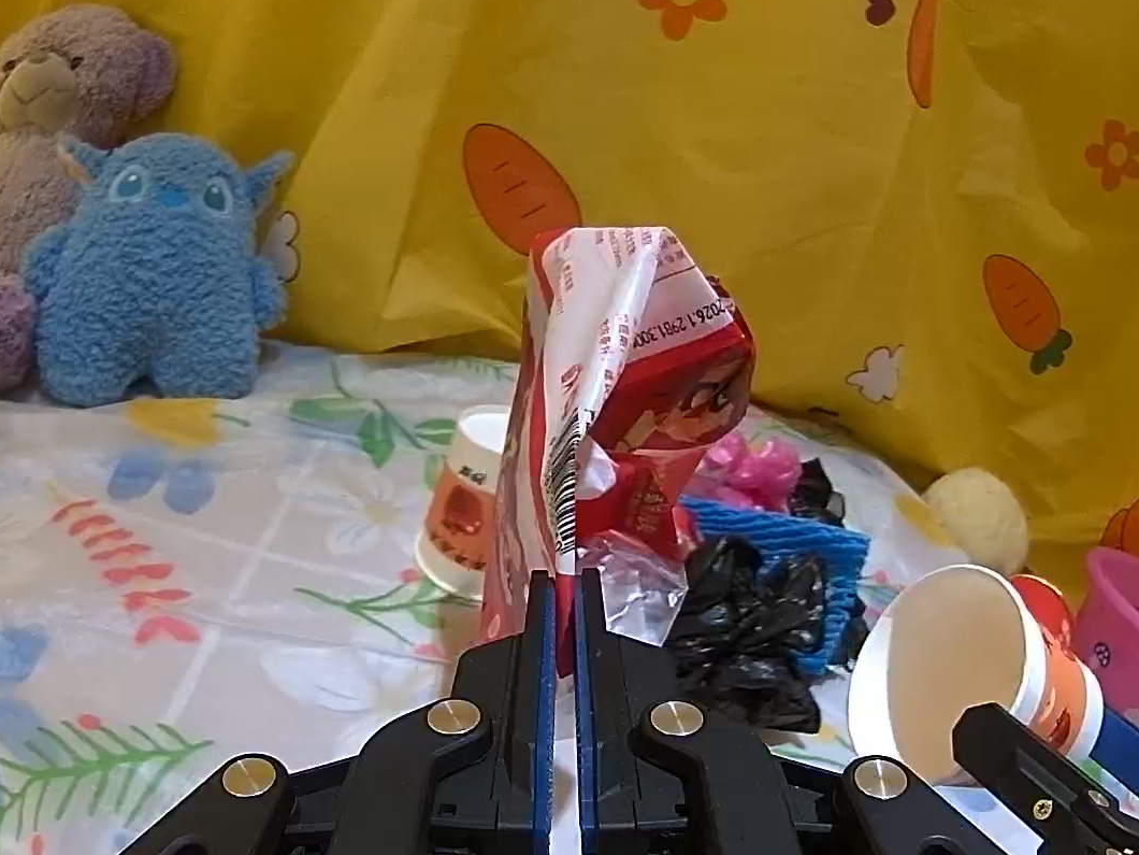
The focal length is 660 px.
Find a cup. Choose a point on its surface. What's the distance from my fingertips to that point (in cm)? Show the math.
Where the fingertips would meet: pixel (563, 601), depth ≈ 13.1 cm
Cup: pixel (450, 549), depth ≈ 31.4 cm
Ahead = object depth − fingertip depth = 31.4 − 13.1 = 18.3 cm
Right of the fingertips ≈ -5.5 cm
Down from the fingertips ≈ 2.3 cm
Total distance = √(ahead² + right² + down²) = √(18.3² + (-5.5)² + 2.3²) = 19.2 cm
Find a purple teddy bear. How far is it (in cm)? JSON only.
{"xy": [86, 72], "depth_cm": 36.9}
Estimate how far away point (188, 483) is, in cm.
32.6
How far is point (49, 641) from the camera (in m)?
0.199
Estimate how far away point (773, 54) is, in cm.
43.3
